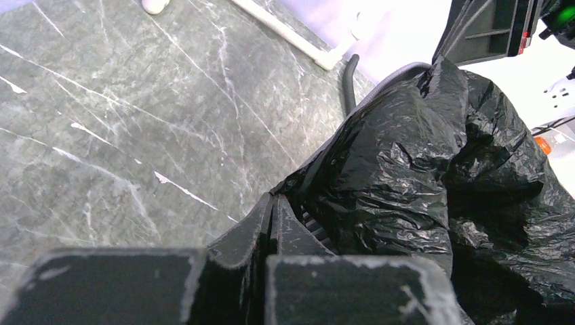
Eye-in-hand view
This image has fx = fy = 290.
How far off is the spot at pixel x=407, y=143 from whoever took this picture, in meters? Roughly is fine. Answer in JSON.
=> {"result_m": 0.17}
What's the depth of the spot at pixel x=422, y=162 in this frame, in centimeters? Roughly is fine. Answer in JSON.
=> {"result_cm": 17}
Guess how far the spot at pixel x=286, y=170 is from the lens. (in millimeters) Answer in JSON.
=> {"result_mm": 516}
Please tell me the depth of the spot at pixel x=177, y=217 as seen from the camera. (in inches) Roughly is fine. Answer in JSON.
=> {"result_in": 15}
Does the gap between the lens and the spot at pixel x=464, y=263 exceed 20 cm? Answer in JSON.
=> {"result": true}
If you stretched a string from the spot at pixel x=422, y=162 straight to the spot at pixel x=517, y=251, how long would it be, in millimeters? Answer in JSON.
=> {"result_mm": 164}
